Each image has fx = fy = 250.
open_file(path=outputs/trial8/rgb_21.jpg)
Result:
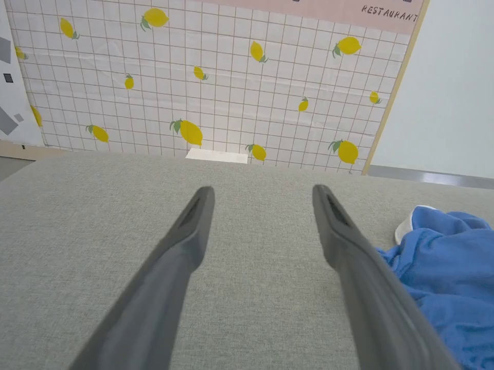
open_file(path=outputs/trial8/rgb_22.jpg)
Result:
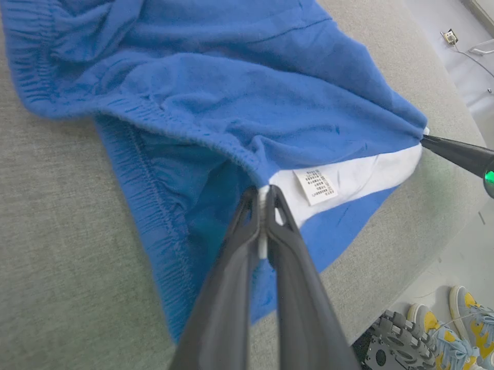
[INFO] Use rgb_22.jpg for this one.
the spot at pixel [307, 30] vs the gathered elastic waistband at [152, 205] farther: The spot at pixel [307, 30]
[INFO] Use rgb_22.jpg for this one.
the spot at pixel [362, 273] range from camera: 8 in
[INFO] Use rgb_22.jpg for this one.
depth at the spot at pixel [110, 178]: 5 in
